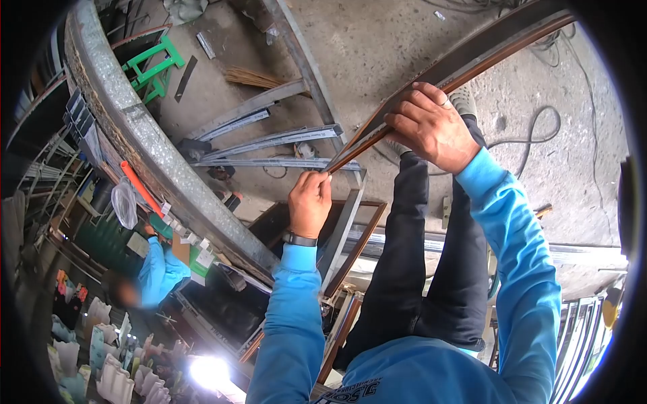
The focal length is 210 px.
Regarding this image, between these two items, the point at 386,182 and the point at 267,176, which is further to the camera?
the point at 267,176

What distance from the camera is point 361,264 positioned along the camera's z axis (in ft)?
6.04

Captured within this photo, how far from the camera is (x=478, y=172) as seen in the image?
0.22 meters

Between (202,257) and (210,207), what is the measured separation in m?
0.34

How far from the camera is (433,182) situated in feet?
3.23

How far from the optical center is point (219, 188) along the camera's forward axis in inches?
80.74

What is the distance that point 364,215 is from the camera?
57.37 inches

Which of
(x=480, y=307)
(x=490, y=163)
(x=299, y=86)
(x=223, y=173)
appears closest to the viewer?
(x=490, y=163)

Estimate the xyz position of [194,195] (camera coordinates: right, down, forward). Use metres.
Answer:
(-0.234, -0.023, 0.339)

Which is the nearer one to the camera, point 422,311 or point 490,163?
point 490,163

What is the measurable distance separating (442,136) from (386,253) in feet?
1.42

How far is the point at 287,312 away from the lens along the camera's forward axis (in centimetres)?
36.2

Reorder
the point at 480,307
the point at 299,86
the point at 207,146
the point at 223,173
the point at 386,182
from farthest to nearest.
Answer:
the point at 223,173, the point at 207,146, the point at 386,182, the point at 299,86, the point at 480,307

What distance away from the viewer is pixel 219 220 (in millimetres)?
391

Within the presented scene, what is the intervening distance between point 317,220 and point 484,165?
311 millimetres

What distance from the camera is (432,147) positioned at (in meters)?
0.23

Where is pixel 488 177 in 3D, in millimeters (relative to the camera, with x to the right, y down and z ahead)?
(231, -41, 211)

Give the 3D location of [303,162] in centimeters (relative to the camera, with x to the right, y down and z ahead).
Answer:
(-7.7, -22.2, 100.4)

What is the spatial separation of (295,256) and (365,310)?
0.30 m

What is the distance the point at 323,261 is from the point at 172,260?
1284 millimetres

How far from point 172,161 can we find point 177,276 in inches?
61.72

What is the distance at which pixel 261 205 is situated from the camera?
2133 millimetres

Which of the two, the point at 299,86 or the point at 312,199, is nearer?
the point at 312,199
